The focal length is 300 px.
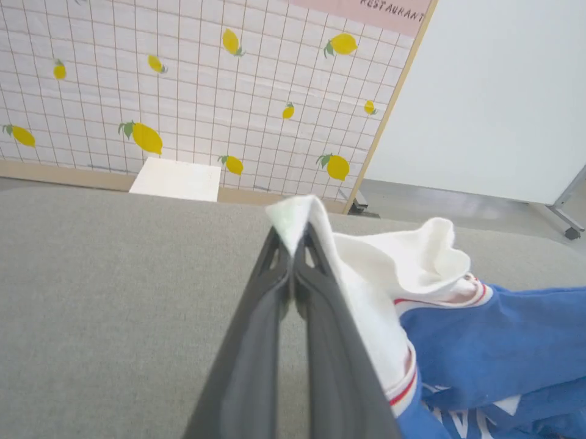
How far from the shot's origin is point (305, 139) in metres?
0.906

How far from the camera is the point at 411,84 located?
3.352ft

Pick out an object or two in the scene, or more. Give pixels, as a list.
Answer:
- white sleeve [391, 269]

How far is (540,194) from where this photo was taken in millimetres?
1469

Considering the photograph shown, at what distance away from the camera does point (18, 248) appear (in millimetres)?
302

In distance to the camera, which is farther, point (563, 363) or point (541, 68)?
point (541, 68)

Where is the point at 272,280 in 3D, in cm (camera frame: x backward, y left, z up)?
(-8.0, 0.6, -1.6)

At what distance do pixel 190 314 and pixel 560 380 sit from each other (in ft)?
0.950

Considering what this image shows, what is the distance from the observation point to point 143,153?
0.864 m

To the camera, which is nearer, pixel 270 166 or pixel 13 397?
pixel 13 397

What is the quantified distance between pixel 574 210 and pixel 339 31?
72.34 inches

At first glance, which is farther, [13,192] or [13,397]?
[13,192]

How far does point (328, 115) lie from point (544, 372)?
0.791 metres

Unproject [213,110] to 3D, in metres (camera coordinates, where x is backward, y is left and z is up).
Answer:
(-0.810, 0.224, 0.308)

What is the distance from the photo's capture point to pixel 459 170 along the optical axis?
4.266ft

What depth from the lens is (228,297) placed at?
311 mm

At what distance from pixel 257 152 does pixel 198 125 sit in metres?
0.190

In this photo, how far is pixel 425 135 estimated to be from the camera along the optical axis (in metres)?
1.163
